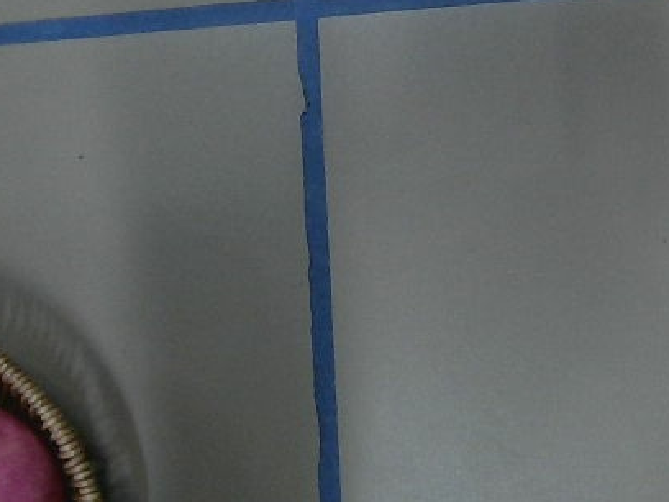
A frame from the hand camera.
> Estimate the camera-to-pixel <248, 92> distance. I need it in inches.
It's about 14 inches away.
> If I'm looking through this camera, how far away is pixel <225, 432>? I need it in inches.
Its depth is about 14 inches.
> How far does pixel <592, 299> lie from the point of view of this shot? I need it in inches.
Its depth is about 13 inches.
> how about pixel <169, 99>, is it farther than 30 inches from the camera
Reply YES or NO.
NO
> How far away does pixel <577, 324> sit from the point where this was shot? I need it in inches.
Pixel <577, 324> sits about 13 inches away.
